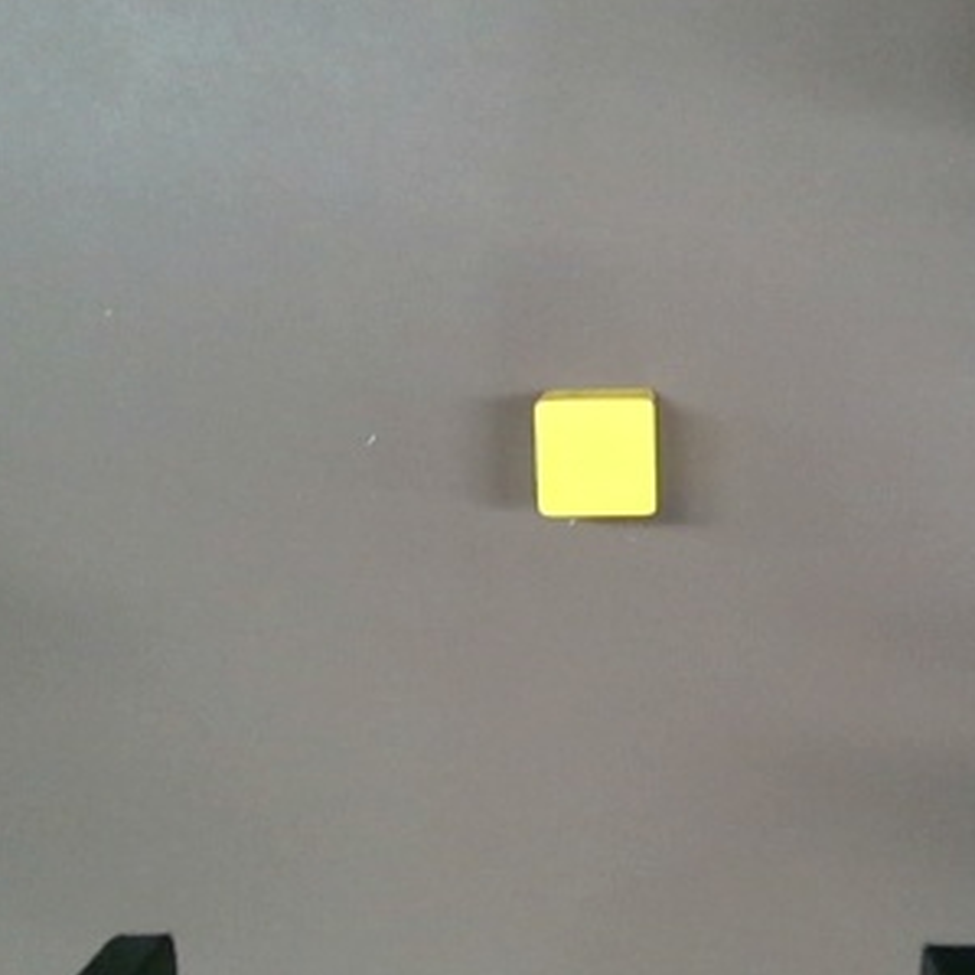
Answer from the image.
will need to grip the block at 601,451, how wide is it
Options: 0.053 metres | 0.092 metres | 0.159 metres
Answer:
0.053 metres
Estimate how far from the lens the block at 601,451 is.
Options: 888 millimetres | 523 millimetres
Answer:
523 millimetres
